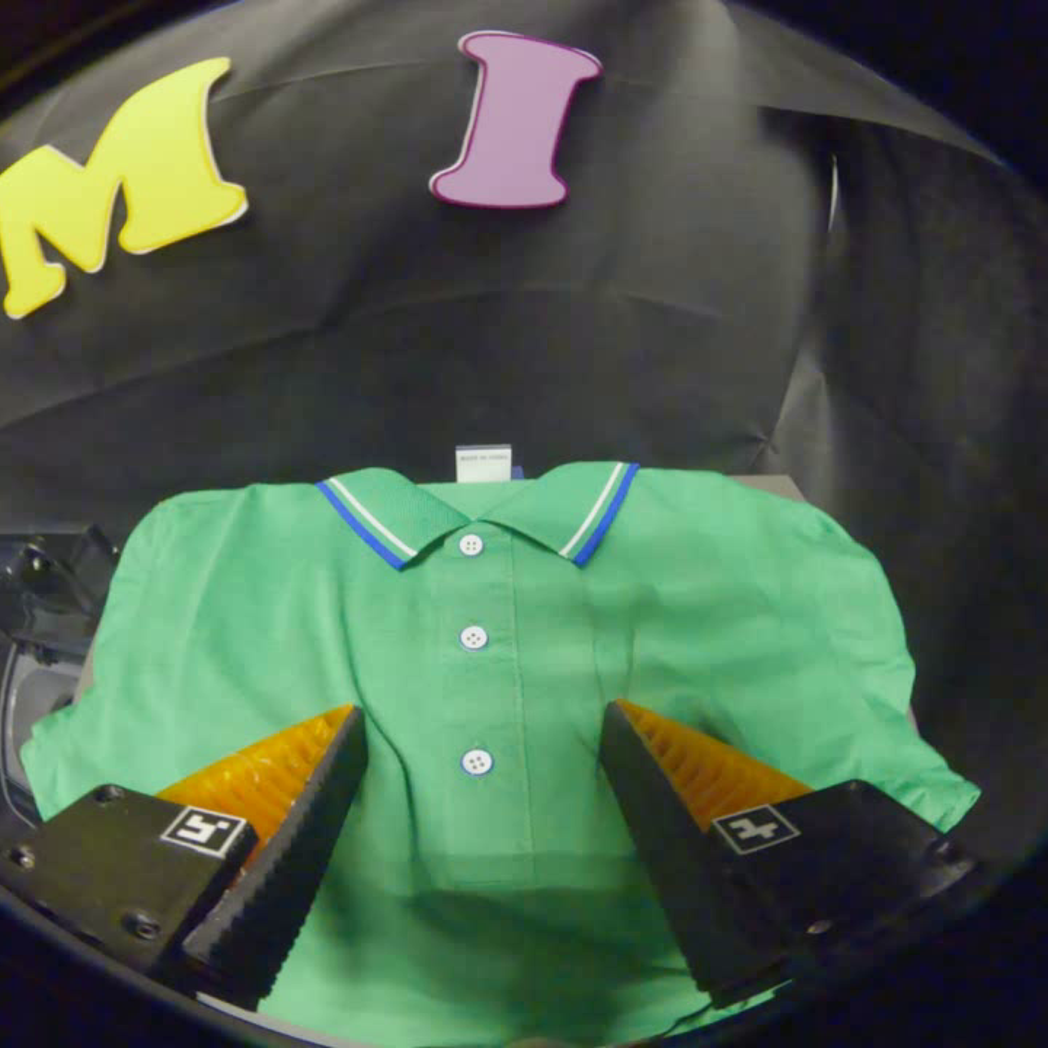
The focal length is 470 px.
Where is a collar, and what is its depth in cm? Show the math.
Position in the image: (565, 507)
Edge pixels: (341, 517), (618, 513)
Size in pixels = sqrt((618 - 341)^2 + (517 - 513)^2) = 277 px
Actual size ≈ 10.9 cm
Depth = focal length * actual size / size in pixels = 470 * 10.9 / 277 = 18.5 cm
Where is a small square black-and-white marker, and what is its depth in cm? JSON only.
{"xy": [203, 831], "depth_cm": 5.6}
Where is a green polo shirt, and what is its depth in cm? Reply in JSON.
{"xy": [473, 609], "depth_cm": 15.4}
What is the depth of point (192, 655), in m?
0.139
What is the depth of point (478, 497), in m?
0.195
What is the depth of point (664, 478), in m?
0.195
